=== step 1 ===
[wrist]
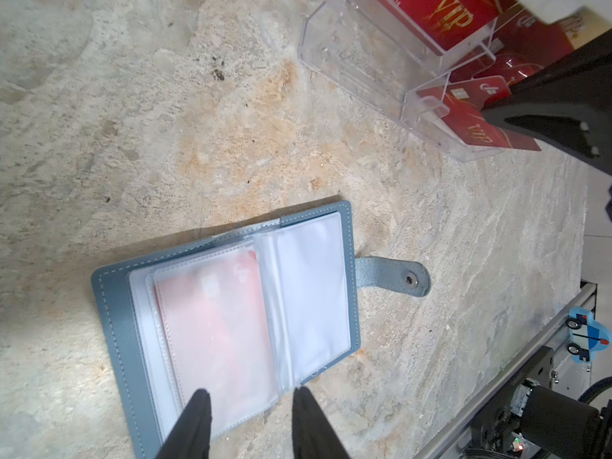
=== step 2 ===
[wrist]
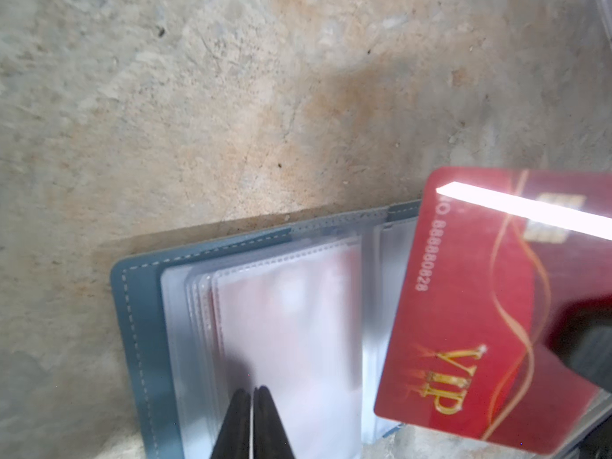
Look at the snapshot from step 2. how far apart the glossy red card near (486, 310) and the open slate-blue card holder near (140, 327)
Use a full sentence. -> The estimated distance from the open slate-blue card holder near (140, 327) to the glossy red card near (486, 310) is 9.7 cm.
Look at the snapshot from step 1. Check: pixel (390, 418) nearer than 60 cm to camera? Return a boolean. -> True
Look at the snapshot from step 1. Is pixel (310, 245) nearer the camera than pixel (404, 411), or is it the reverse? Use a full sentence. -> Comparing pixel (310, 245) with pixel (404, 411), the nearer to the camera is pixel (310, 245).
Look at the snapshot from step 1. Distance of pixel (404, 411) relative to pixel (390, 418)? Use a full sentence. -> Between pixel (390, 418) and pixel (404, 411), the distance is 2.1 cm.
